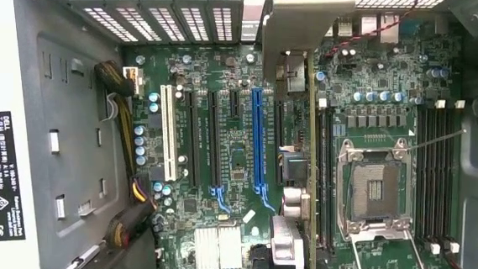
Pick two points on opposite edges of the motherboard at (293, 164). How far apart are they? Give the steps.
Real span ≈ 31.8 cm
Edges: (137, 170), (457, 158)
Span in the image = √((457 − 137)² + (170 − 158)²) = 320 px
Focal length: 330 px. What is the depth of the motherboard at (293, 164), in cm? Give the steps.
Distance = focal length × real span / span in the image = 330 × 31.8 / 320 = 32.8 cm
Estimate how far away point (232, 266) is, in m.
0.319
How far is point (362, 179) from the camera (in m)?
0.328
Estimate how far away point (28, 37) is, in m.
0.166
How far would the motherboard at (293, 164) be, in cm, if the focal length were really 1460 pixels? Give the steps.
Distance = focal length × real span / span in the image = 1460 × 31.8 / 320 = 145.1 cm
